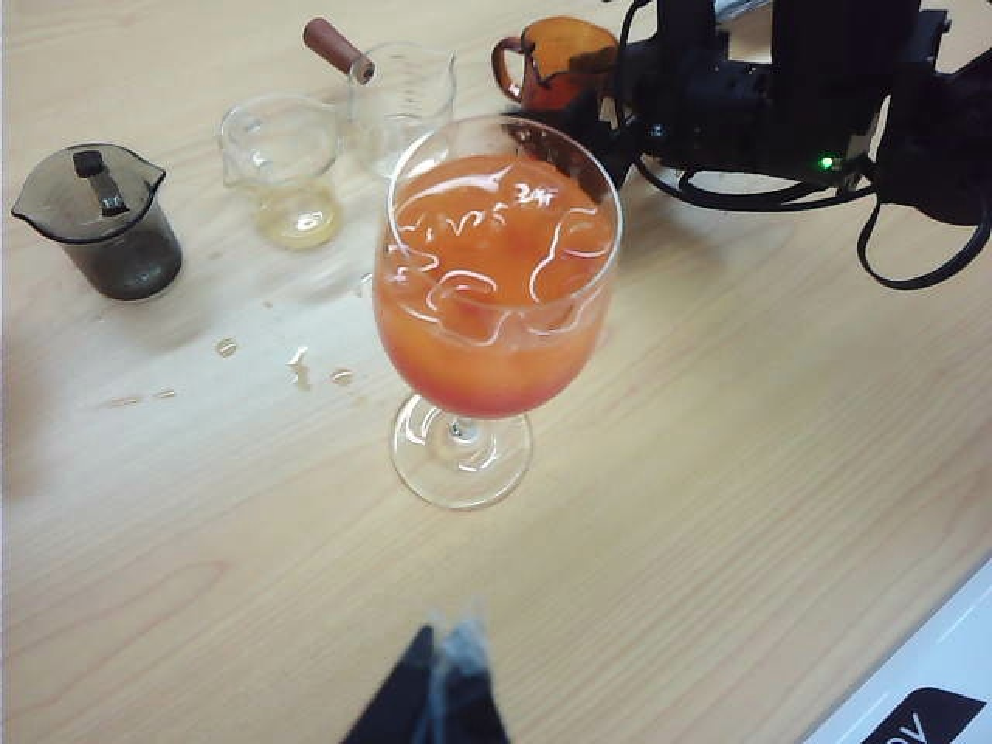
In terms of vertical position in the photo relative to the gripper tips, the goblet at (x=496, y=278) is further up.
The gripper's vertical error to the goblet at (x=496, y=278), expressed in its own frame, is 0.7 cm up.
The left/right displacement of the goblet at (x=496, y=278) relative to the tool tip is 0.5 cm to the right.
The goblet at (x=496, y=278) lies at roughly 19.8 cm from the camera.
